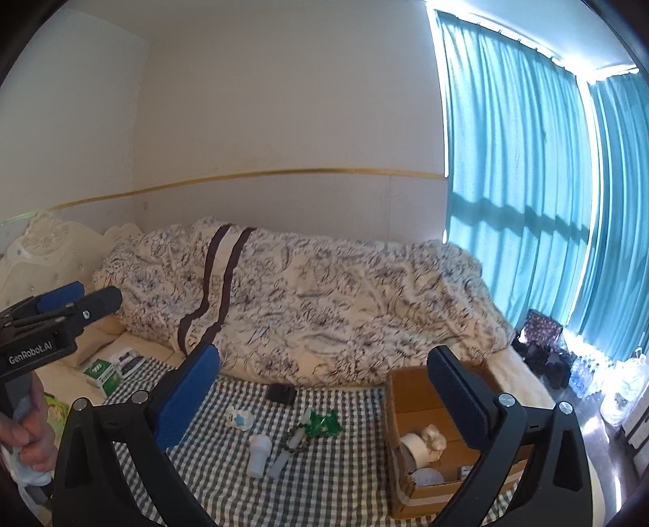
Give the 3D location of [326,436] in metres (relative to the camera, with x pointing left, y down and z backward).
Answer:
(-0.005, 0.359, -0.467)

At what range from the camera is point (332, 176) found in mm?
1250

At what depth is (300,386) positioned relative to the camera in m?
0.61

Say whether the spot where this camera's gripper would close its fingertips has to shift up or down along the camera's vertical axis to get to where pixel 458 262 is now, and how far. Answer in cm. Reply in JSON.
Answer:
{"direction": "up", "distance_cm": 7.5}

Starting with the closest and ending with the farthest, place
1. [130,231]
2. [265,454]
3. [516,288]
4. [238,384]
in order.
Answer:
[265,454] → [238,384] → [130,231] → [516,288]

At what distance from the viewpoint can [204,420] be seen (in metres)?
0.48

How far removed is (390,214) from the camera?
1.28m

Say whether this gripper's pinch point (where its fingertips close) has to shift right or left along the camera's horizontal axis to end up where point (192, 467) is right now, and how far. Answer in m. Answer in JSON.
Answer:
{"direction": "left", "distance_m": 0.275}

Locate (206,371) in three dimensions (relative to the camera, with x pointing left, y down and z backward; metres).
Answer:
(0.054, 0.045, -0.099)

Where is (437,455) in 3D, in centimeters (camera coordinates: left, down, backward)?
(-22.5, 36.1, -36.1)

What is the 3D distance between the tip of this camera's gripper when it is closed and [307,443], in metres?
0.46

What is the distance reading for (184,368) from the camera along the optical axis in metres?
0.09

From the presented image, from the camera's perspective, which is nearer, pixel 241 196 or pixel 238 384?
pixel 238 384

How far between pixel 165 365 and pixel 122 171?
1.49 meters

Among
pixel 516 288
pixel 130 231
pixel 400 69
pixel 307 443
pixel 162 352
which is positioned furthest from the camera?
pixel 516 288

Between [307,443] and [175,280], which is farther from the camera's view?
[175,280]

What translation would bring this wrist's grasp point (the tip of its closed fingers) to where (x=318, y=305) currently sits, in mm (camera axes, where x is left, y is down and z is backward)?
(19, 69, -679)

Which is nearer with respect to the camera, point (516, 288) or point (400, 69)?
point (400, 69)

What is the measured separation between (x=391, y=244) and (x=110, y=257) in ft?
4.01

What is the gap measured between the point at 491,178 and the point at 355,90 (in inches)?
37.62

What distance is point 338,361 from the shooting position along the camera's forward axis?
24.21 inches

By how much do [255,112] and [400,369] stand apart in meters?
1.42

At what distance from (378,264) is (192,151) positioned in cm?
130.1

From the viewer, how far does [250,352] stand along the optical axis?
64.4 centimetres

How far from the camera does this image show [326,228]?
1336 mm

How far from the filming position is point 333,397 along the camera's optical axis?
0.57 meters

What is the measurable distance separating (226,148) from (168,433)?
4.957 feet
